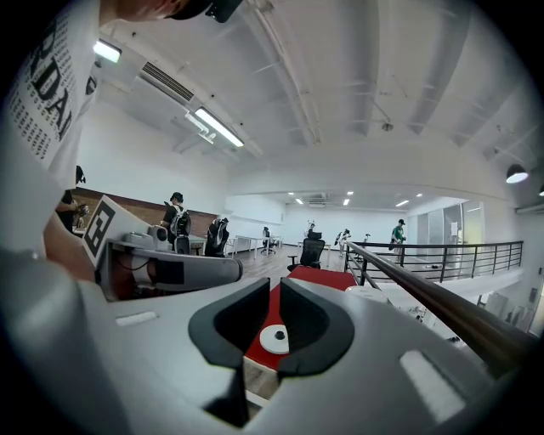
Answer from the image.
Between the spot at (x=254, y=226) and the spot at (x=226, y=130), which is at greater depth?
Answer:
the spot at (x=254, y=226)
Of the spot at (x=320, y=121) and the spot at (x=193, y=167), which is a longer way from the camera?
Answer:
the spot at (x=193, y=167)
Determine whether the spot at (x=337, y=117) or the spot at (x=291, y=216) is closer to the camera.
Answer:
the spot at (x=337, y=117)
Report the depth value at the spot at (x=380, y=169). (in cm) A rough figure will do.
Answer:
213 cm
If you measured straight from the spot at (x=254, y=226) to the spot at (x=291, y=216) with a ruler, what would you get? (in cm) A rough figure will do.
Answer:
184 cm
Tell me how far it is between the spot at (x=193, y=167) and the spot at (x=320, y=121). (in cm) A rough figure will do.
Answer:
315 cm
Measure the spot at (x=337, y=117) to the spot at (x=380, y=169), straight line. (in cm) A rough figure will do.
Answer:
138 cm
